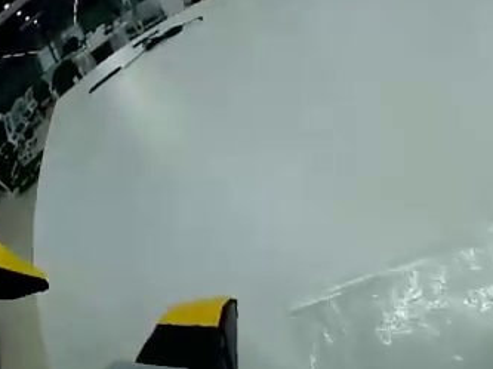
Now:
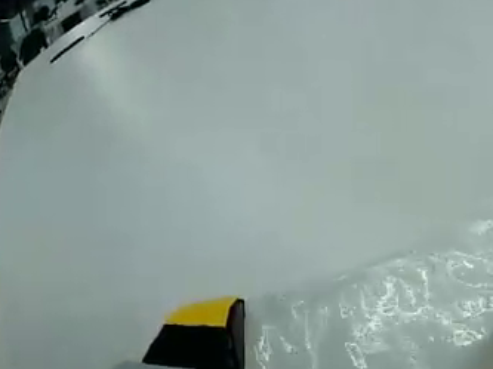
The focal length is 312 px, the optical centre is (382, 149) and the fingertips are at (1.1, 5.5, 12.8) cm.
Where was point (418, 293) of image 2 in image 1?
[433, 295]
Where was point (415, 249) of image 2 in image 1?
[430, 252]
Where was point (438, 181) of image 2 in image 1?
[455, 191]
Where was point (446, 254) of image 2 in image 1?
[459, 256]
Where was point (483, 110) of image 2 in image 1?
out of view
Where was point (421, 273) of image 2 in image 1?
[435, 275]
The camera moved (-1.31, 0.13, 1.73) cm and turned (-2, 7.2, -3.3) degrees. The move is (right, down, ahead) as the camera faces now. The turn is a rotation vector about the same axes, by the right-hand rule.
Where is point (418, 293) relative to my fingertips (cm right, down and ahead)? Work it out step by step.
Match in image 1: (433, 295)
Lens distortion: large, but it has little effect on this depth
Without the rotation = (433, 295) rotated by (2, -7.2, 3.3) degrees = (385, 282)
Parallax in x = 385 - 418 = -33 px
Pixels from centre = 385 - 382 = 3 px
Depth = (focal length * move right - pixels from centre * move ahead) / parallax = (312 * (-1.31) - 3 * 1.73) / (-33) = (-408.72 - 5.19) / (-33) = -413.91 / (-33) = 12.5 cm
Right of the camera ≈ 1.6 cm
Down from the camera ≈ 6.3 cm
Offset = (right, down, depth) - fingertips = (1.6, 6.3, 12.5) - (1.1, 5.5, 12.8) = (0.5, 0.8, -0.3) cm
Would closing now pinch that exact spot? yes
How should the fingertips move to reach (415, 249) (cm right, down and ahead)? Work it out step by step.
Match in image 1: (430, 252)
Lens distortion: small
Without the rotation = (430, 252) rotated by (2, -7.2, 3.3) degrees = (385, 240)
Parallax in x = 385 - 415 = -30 px
Pixels from centre = 385 - 382 = 3 px
Depth = (focal length * move right - pixels from centre * move ahead) / parallax = (312 * (-1.31) - 3 * 1.73) / (-30) = (-408.72 - 5.19) / (-30) = -413.91 / (-30) = 13.8 cm
Right of the camera ≈ 1.5 cm
Down from the camera ≈ 4.6 cm
Offset = (right, down, depth) - fingertips = (1.5, 4.6, 13.8) - (1.1, 5.5, 12.8) = (0.4, -0.9, 1.0) cm
Would closing now pinch that exact spot? maybe
